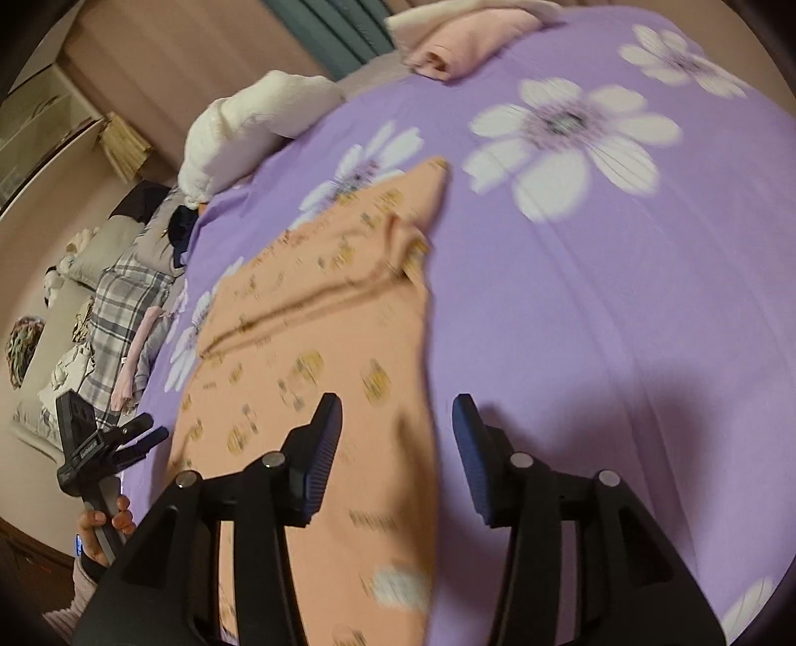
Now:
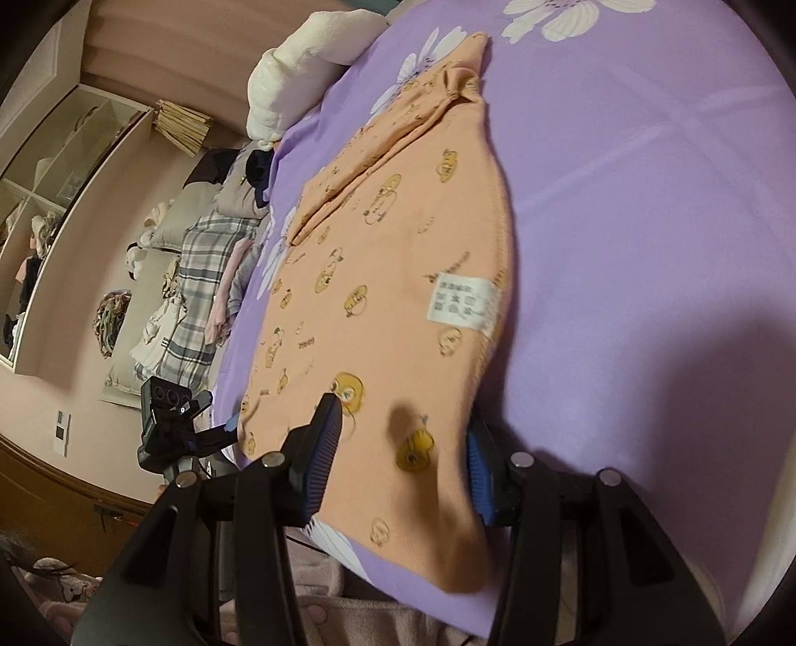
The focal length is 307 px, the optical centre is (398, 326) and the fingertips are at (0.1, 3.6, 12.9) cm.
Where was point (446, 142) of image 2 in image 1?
[378, 347]
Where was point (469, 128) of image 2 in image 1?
[407, 343]
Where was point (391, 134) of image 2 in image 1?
[316, 287]
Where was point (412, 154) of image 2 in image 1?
[337, 331]
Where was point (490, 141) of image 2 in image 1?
[428, 375]
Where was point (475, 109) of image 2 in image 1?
[417, 311]
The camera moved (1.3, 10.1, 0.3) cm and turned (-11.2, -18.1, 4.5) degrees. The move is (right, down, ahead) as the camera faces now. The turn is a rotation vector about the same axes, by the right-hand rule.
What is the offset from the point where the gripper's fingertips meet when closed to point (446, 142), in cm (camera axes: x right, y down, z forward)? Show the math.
In image 1: (378, 347)
Lens distortion: too large to triangulate
Estimated depth ≈ 18.0 cm
Right of the camera ≈ 3.2 cm
Down from the camera ≈ -12.5 cm
From the fingertips = (right, down, depth) - fingertips = (3.2, -12.5, 18.0) - (0.1, 3.6, 12.9) = (3.1, -16.1, 5.1) cm
Between the fingers? no
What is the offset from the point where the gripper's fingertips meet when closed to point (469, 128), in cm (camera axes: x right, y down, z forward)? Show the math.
In image 1: (407, 343)
Lens distortion: too large to triangulate
Estimated depth ≈ 16.0 cm
Right of the camera ≈ 4.5 cm
Down from the camera ≈ -12.4 cm
From the fingertips = (right, down, depth) - fingertips = (4.5, -12.4, 16.0) - (0.1, 3.6, 12.9) = (4.4, -16.0, 3.1) cm
Between the fingers? no
